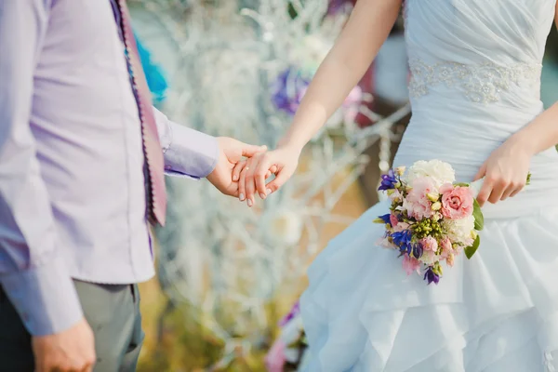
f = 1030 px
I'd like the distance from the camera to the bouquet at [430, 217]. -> Roughly 1.92 m from the viewpoint.
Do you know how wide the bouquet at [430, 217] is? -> 0.20 m
